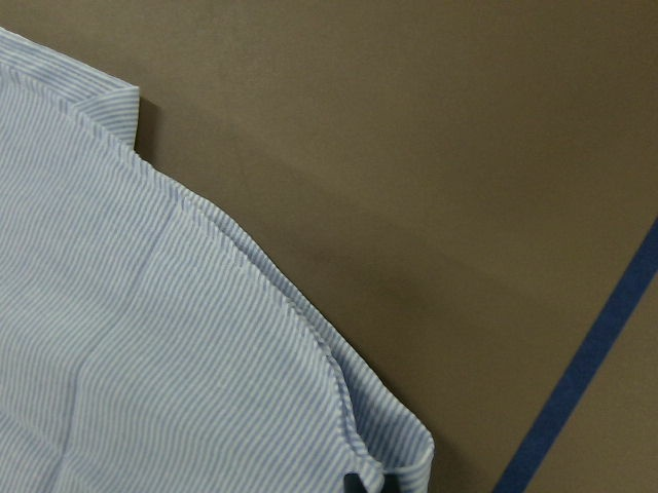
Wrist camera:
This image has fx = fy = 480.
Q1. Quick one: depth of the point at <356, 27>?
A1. approximately 20.4 cm

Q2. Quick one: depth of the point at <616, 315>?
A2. approximately 18.1 cm

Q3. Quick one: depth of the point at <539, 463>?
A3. approximately 18.3 cm

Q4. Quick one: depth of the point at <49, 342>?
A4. approximately 20.0 cm

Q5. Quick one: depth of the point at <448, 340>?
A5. approximately 19.2 cm

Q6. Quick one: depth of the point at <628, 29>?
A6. approximately 18.6 cm

